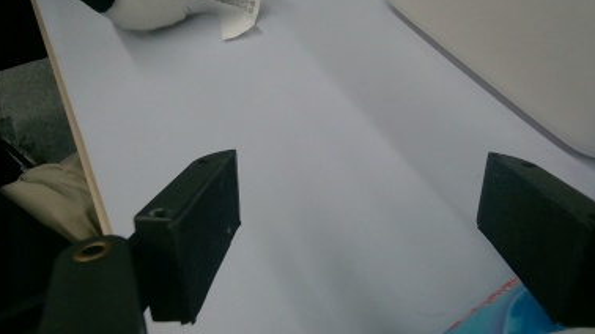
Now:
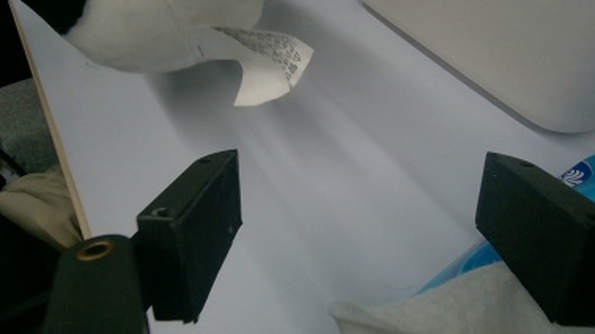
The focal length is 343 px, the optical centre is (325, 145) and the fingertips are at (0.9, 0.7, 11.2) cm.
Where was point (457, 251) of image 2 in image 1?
[492, 282]
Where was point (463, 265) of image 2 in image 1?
[510, 309]
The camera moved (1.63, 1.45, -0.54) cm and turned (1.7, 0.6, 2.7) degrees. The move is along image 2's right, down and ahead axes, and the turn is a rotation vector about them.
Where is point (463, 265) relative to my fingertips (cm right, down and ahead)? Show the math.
Same point in image 1: (510, 309)
Lens distortion: small
With the camera's turn undone = (510, 309) rotated by (-1.7, -0.6, -2.7) degrees = (516, 312)
Shift in x = 516 - 463 = 53 px
Pixels from centre = 516 - 325 = 191 px
Depth = (focal length × move right - pixels from centre × move ahead) / shift = (343 × 1.63 - 191 × (-0.54)) / 53 = (559.09 - (-103.14)) / 53 = 662.23 / 53 = 12.5 cm
Right of the camera = (x - centre x) × depth / focal length = (463 - 325) × 12.5 / 343 = 5.0 cm
Down from the camera = (y - centre y) × depth / focal length = (265 - 145) × 12.5 / 343 = 4.4 cm
From the fingertips = (right, down, depth) - fingertips = (5.0, 4.4, 12.5) - (0.9, 0.7, 11.2) = (4.1, 3.7, 1.3) cm
Would closing now pinch that exact spot? no
